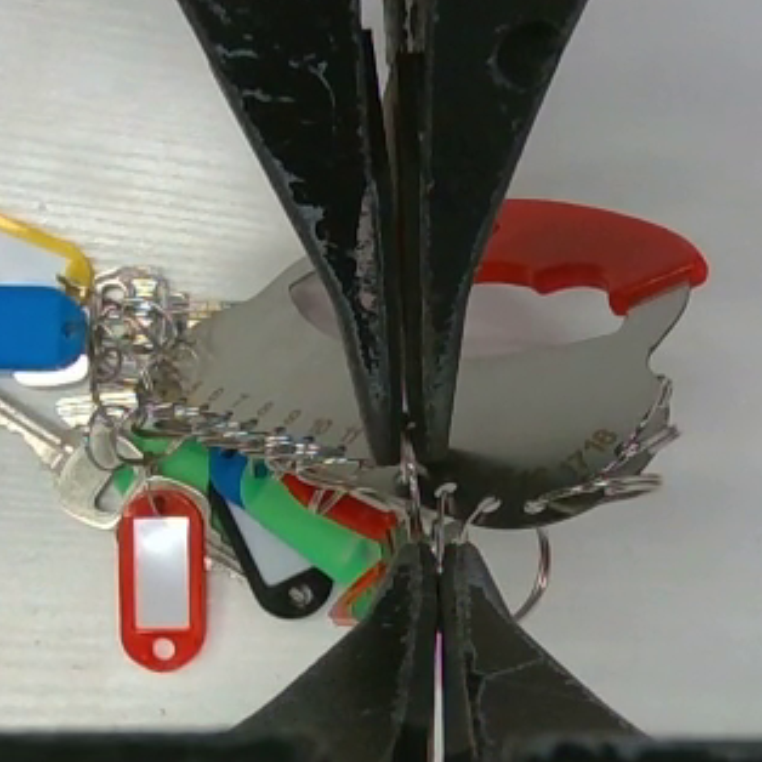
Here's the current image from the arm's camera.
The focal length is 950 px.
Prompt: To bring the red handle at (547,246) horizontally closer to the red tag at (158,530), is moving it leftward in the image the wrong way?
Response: no

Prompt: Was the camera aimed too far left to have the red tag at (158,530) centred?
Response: no

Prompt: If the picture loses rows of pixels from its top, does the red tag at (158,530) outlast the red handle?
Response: yes

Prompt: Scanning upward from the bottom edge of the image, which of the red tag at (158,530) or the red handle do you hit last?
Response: the red handle

